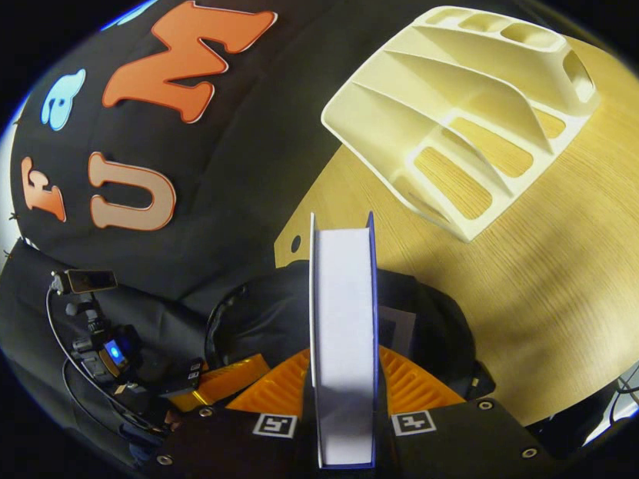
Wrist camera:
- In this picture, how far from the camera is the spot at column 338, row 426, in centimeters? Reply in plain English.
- The spot at column 338, row 426 appears at a camera distance of 8.8 cm.
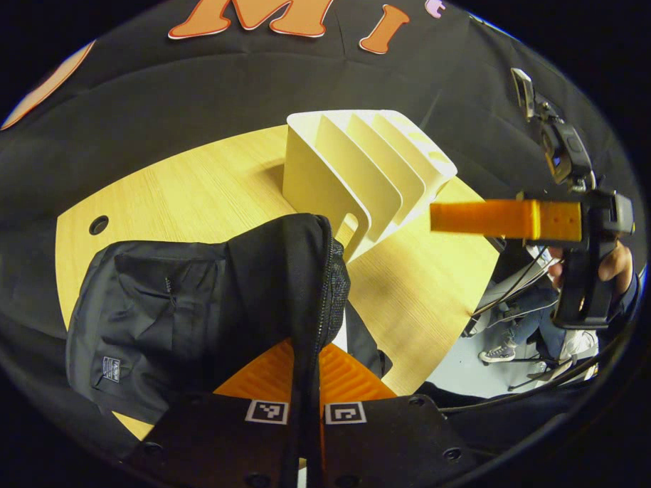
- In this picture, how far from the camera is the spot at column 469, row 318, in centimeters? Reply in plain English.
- The spot at column 469, row 318 appears at a camera distance of 40.7 cm.
